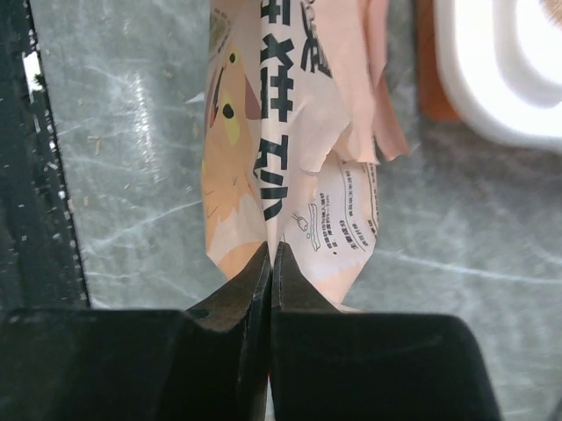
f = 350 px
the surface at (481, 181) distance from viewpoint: 30.9cm
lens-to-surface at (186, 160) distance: 27.5cm
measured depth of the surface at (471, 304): 30.8cm
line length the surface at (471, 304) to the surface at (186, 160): 27.7cm
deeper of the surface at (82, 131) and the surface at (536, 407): The surface at (536, 407)
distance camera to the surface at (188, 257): 27.5cm
